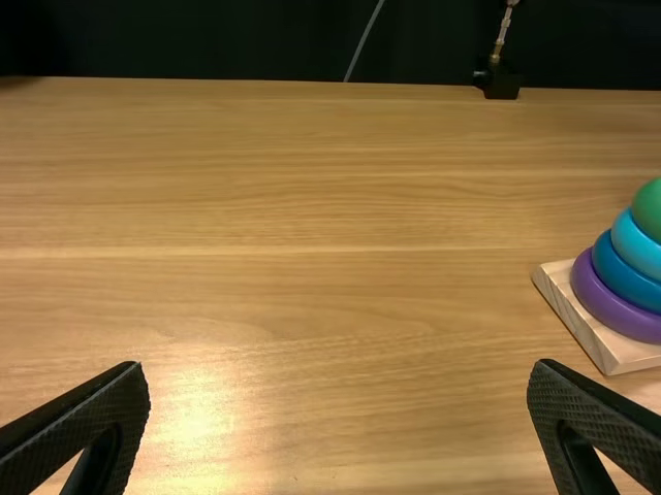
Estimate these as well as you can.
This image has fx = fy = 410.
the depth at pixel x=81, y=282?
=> Depth: 28cm.
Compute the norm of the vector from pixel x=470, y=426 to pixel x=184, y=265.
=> 22cm
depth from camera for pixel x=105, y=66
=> Somewhere near 54cm.
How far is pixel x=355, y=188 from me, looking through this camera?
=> Estimated at 38cm.
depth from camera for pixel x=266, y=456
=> It's about 20cm away.
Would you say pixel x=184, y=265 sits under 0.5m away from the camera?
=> yes
